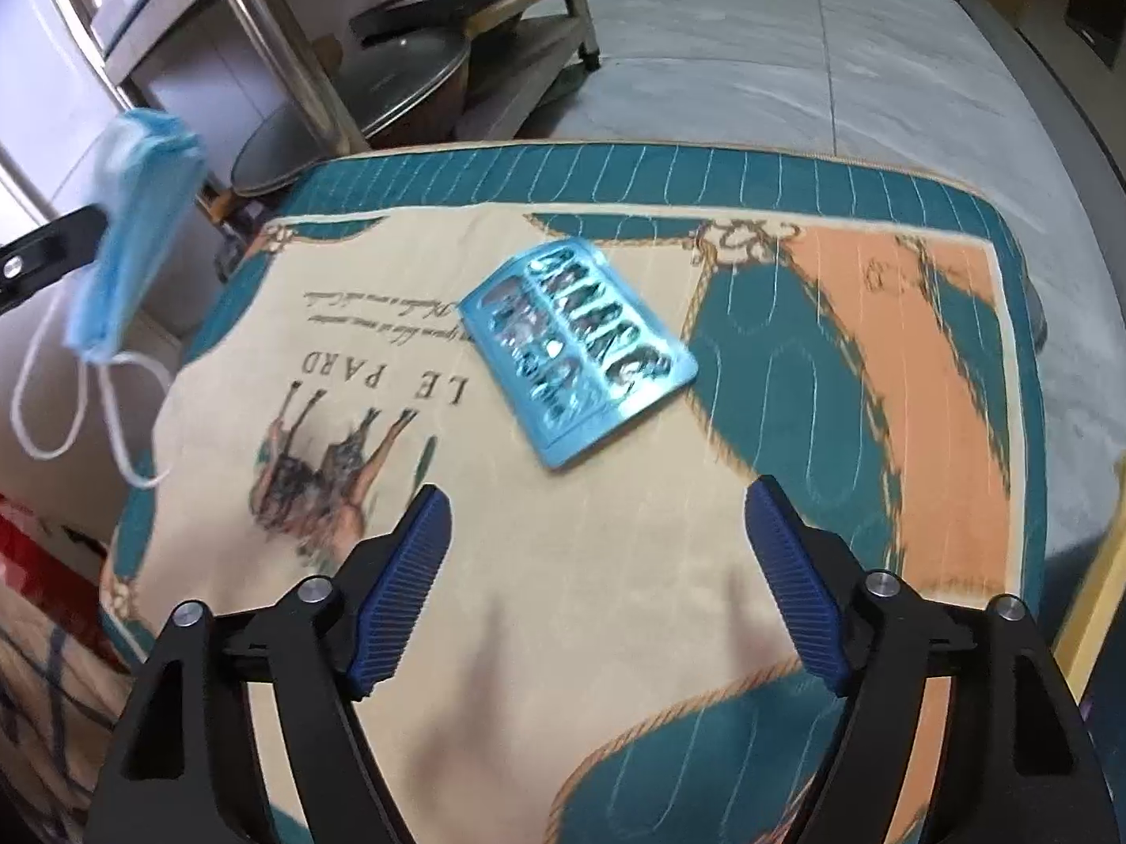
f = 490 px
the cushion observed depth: 6.0 inches
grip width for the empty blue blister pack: 2.6 inches
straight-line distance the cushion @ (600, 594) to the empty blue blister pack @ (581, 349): 3.6 inches
